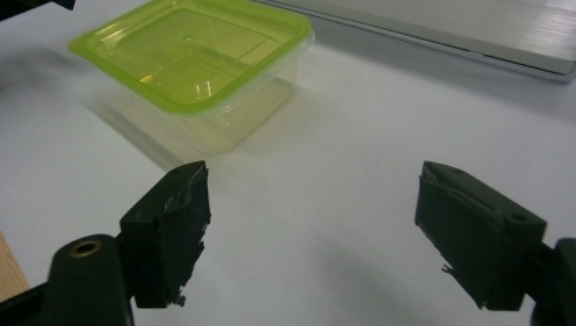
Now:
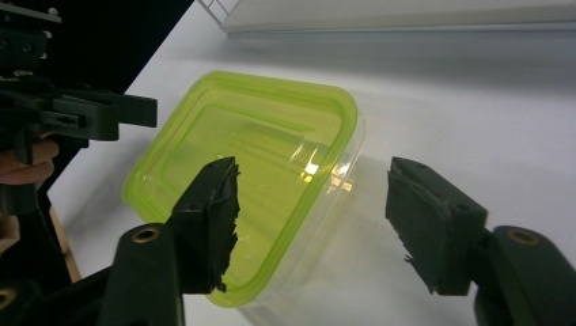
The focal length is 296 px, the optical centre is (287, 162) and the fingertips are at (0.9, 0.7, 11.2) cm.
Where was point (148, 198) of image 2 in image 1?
[102, 56]
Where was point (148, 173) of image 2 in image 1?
[106, 37]
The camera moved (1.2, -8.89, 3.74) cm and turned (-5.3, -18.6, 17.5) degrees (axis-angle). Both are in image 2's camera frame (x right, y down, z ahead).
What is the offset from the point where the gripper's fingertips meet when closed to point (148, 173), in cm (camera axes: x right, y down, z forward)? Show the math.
In image 1: (106, 37)
Lens distortion: small
Corrected for the turn = (106, 37) rotated by (5.3, 18.6, -17.5) degrees = (186, 65)
Parallax in y = 65 - 173 = -108 px
Pixels from centre = 65 - 162 = -97 px
Depth = (focal length * move down - pixels from centre * move ahead) / parallax = (296 * (-8.89) - (-97) * 3.74) / (-108) = (-2631.44 - (-362.78)) / (-108) = -2268.66 / (-108) = 21.0 cm
Right of the camera = (x - centre x) * depth / focal length = (148 - 287) * 21.0 / 296 = -9.9 cm
Down from the camera = (y - centre y) * depth / focal length = (173 - 162) * 21.0 / 296 = 0.8 cm
Offset = (right, down, depth) - fingertips = (-9.9, 0.8, 21.0) - (0.9, 0.7, 11.2) = (-10.8, 0.1, 9.8) cm
Between the fingers? no
